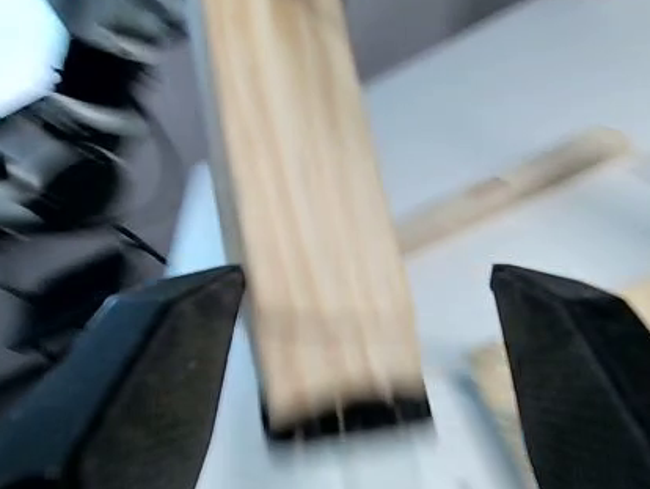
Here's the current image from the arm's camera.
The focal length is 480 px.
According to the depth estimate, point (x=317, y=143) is thirteen centimetres from the camera.
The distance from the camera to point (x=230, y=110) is thirteen centimetres.
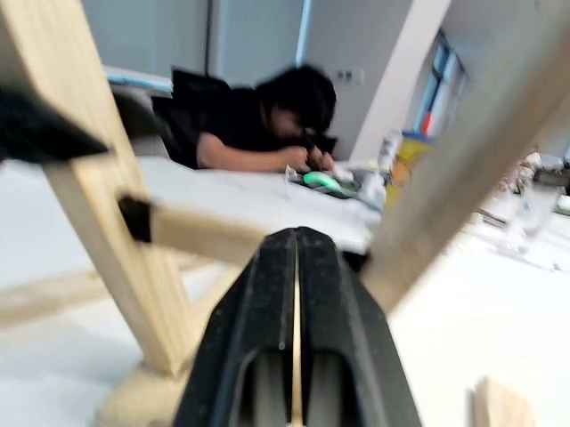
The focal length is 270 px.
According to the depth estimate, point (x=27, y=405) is fifteen centimetres from the camera.
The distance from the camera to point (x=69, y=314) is twenty-two centimetres.
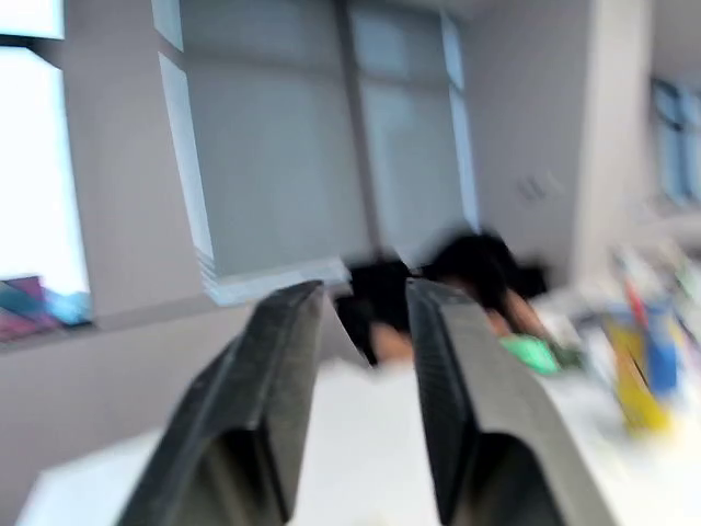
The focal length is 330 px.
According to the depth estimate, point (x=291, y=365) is seven centimetres from the camera.
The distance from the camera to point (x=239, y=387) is six centimetres.
